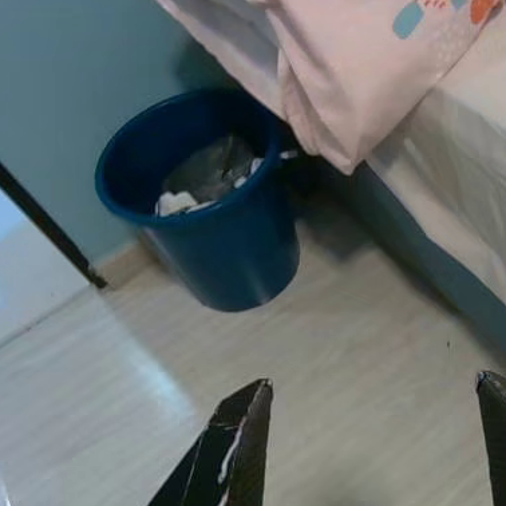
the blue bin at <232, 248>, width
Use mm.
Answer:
About 364 millimeters, judging by the image.
